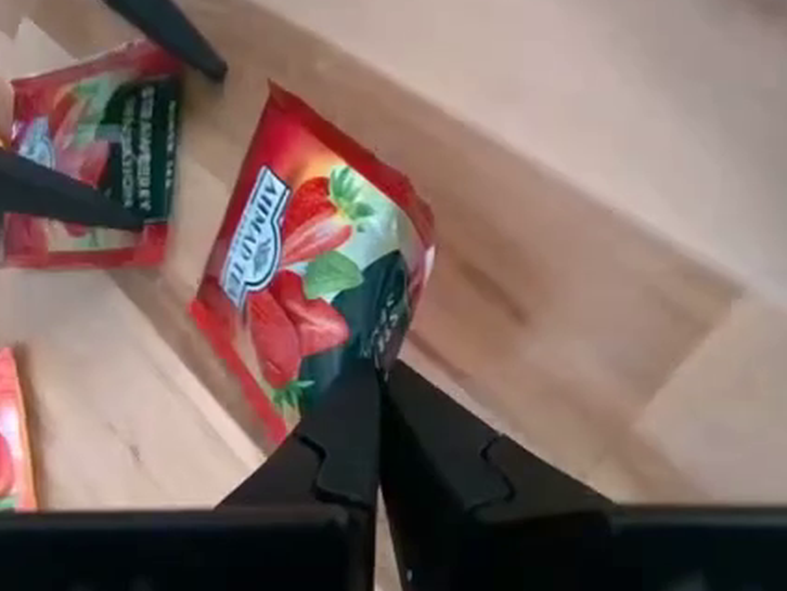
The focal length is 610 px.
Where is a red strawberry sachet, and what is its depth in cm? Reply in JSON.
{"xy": [322, 255], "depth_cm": 12.5}
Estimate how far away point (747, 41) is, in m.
0.098
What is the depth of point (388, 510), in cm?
9.0
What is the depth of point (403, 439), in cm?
7.9
